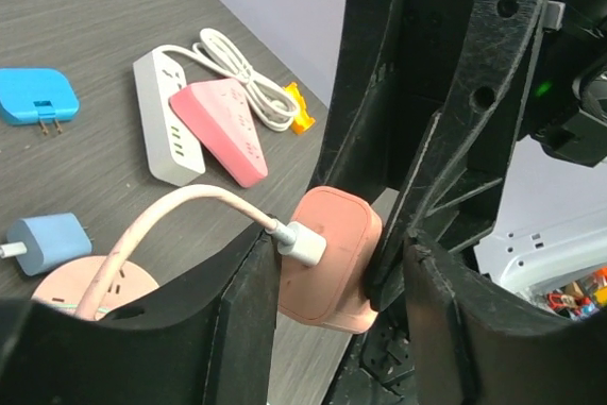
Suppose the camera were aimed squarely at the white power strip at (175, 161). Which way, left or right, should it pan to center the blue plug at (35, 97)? Left
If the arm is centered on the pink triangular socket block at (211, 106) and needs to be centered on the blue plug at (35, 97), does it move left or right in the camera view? Left
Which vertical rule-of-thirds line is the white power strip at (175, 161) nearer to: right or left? Left
